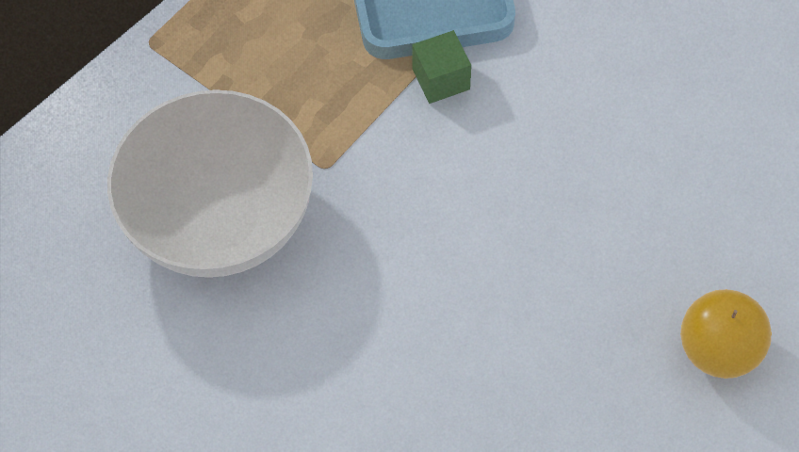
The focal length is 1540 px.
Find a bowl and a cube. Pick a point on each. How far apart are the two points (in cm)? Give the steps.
Bowl: at (210, 183), depth ~ 127.7 cm
Cube: at (441, 67), depth ~ 128.5 cm
Offset across the image ~ 21.4 cm
Depth offset = 128.5 - 127.7 = 0.8 cm
Distance = sqrt(offset across the image**2 + depth offset**2) = sqrt(21.4**2 + 0.8**2) = 21.4 cm
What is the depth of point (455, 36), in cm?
129.9
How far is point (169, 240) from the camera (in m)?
1.247
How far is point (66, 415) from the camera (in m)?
1.189
